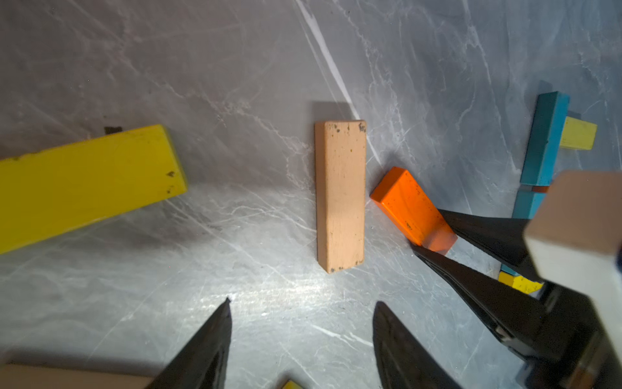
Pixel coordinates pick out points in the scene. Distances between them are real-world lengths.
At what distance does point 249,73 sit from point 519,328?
7.84 inches

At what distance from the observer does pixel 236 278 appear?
0.131 meters

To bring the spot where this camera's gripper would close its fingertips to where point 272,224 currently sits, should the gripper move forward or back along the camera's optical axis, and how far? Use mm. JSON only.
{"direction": "forward", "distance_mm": 39}

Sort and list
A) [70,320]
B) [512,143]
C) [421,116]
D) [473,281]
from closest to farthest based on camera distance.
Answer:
1. [70,320]
2. [473,281]
3. [421,116]
4. [512,143]

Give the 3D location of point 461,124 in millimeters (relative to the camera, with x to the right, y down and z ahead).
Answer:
(136, -54, 187)

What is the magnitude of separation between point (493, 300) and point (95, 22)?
0.245 metres

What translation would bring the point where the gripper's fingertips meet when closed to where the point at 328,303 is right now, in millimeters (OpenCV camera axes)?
(18, 28, 66)

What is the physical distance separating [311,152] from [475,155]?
169 millimetres

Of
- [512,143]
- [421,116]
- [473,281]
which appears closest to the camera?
[473,281]

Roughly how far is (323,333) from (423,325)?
117mm

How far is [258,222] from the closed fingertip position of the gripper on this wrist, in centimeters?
5.5

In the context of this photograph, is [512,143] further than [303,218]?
Yes

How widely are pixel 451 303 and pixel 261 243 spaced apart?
0.218 metres

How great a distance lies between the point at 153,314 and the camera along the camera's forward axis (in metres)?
0.116

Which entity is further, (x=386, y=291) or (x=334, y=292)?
(x=386, y=291)

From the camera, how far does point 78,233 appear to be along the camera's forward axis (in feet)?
0.323

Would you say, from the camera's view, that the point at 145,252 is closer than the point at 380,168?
Yes

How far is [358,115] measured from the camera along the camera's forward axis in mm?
145

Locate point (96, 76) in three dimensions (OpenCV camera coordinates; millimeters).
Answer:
(-88, -45, 92)

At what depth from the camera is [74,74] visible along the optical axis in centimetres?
8.9

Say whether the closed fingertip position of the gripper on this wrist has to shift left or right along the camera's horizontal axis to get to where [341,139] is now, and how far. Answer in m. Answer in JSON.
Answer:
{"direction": "right", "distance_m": 0.022}

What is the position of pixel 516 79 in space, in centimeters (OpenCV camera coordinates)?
(20.4, -9.9, 20.8)

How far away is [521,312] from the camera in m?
0.126

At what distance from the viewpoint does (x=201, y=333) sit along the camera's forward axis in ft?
0.240

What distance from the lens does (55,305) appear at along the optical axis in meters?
0.099

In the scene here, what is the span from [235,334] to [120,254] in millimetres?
78

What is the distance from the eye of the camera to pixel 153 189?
9.5 cm
